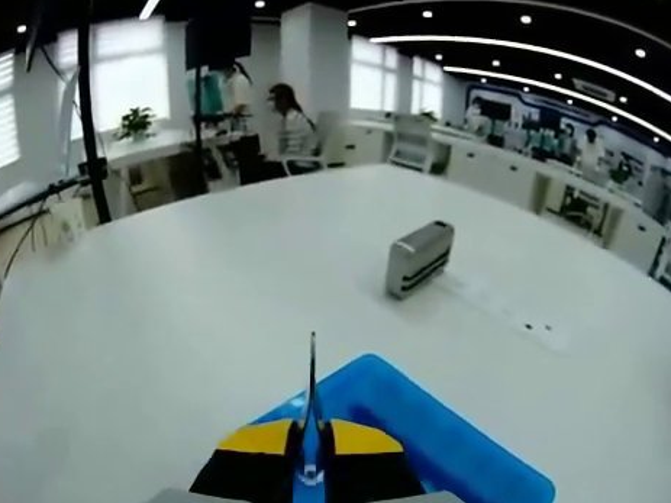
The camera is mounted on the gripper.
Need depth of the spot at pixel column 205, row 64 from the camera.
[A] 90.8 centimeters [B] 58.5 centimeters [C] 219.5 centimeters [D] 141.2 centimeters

D

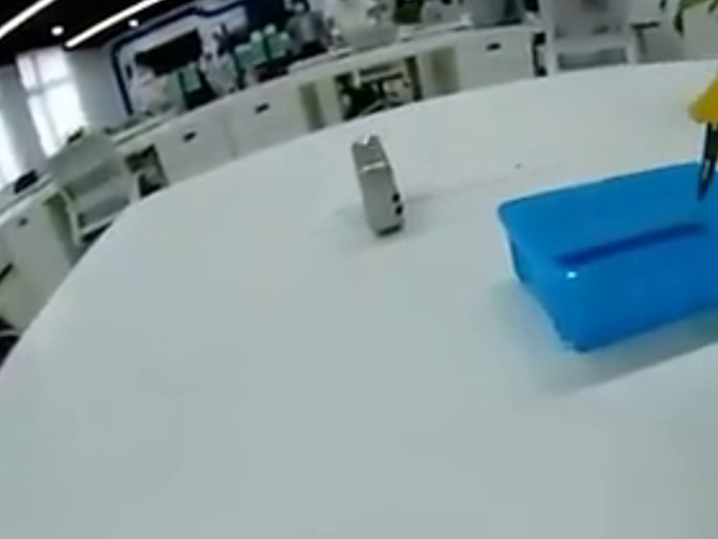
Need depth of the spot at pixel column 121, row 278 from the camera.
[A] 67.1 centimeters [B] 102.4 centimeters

A

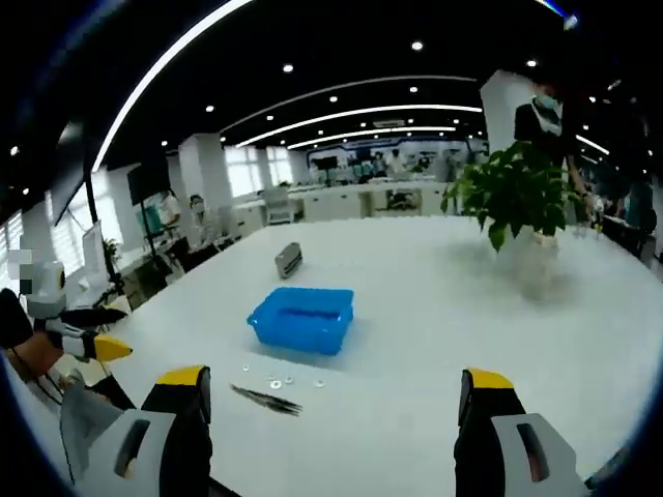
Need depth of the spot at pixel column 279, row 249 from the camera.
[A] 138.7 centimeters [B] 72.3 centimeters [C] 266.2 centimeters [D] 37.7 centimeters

B

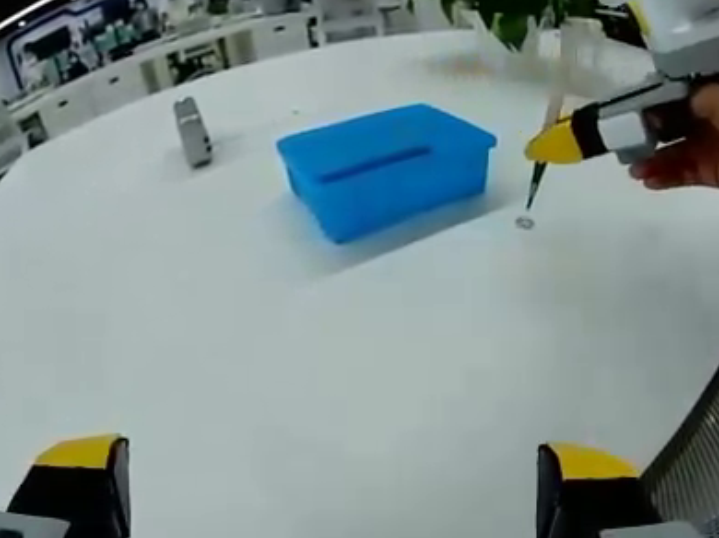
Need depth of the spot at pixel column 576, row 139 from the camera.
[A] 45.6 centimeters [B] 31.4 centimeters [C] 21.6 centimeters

C

